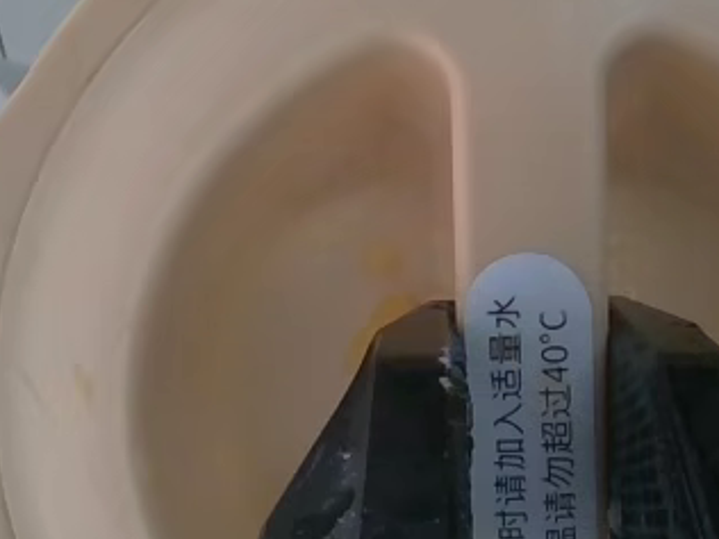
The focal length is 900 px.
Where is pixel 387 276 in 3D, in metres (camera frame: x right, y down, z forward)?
(0.004, 0.001, 0.114)

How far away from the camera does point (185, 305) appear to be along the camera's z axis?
4.25 inches

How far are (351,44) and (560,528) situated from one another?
0.183 ft

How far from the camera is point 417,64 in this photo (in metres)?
0.100

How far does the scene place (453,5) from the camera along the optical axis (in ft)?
0.324

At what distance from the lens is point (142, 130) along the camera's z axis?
0.103 m

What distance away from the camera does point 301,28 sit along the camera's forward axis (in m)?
0.102

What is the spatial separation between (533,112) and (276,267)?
0.128ft

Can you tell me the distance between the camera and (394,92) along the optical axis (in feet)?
0.342

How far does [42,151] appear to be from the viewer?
0.105 meters

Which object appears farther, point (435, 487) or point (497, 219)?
point (497, 219)

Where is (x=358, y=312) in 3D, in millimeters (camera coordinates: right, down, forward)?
(0, 5, 114)

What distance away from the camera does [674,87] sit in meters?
0.102

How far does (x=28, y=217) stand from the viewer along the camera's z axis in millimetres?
104

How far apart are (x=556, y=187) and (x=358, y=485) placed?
0.135ft

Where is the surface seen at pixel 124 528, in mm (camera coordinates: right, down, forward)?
(-25, 28, 101)

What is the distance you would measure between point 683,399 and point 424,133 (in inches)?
1.84

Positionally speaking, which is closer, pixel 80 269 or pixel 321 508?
pixel 321 508

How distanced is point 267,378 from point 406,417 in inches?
1.70
